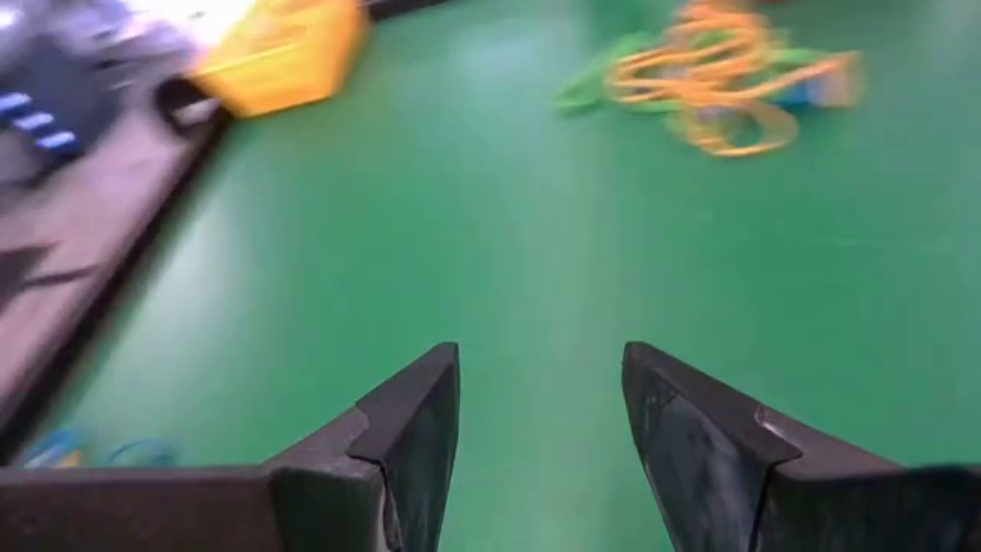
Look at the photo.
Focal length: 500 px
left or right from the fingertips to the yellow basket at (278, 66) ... Left.
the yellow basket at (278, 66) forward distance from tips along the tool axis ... 0.35 m.
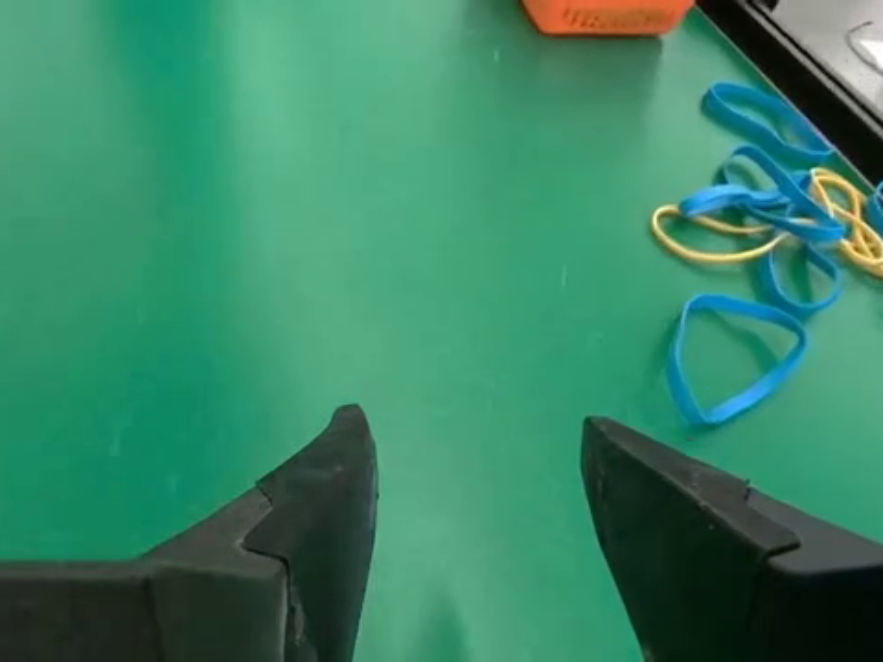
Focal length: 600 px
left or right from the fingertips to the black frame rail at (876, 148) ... Right.
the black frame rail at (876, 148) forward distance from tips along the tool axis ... 0.23 m.
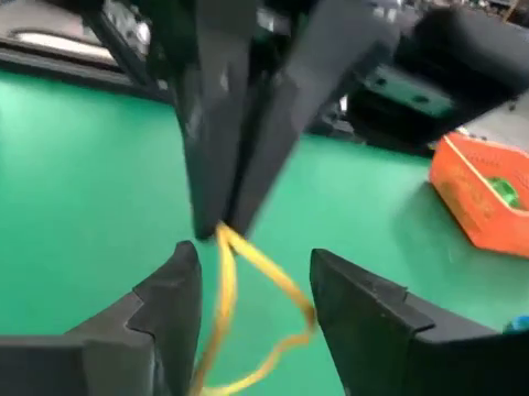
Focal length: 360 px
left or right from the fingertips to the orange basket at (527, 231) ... Right.
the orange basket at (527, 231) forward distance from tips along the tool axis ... 0.20 m.
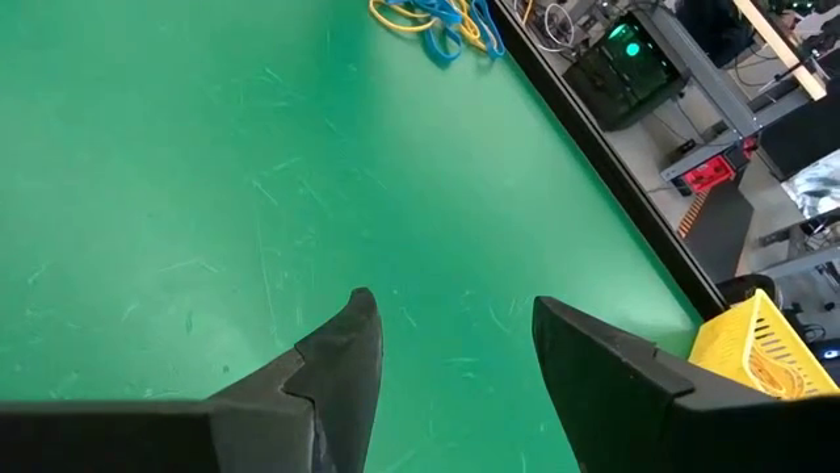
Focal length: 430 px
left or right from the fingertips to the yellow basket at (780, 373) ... Right.
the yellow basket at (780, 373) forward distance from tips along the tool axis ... 0.19 m.
